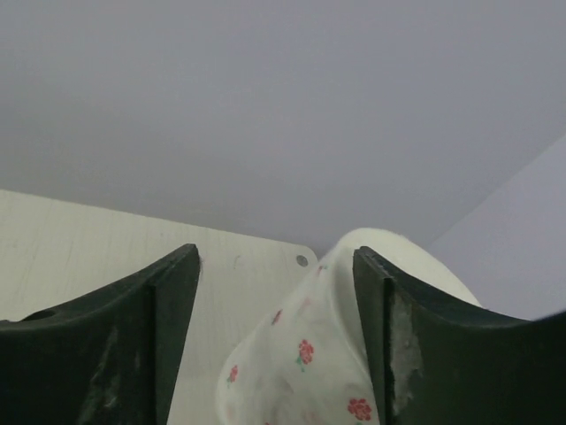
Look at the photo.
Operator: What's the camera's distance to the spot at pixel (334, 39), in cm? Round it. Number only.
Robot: 25
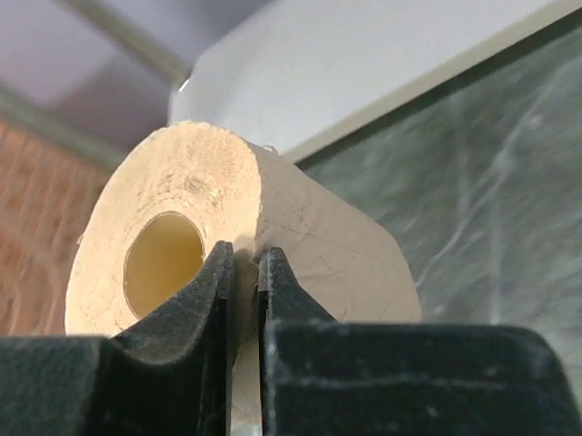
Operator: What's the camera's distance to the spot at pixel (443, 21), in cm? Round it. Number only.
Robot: 32
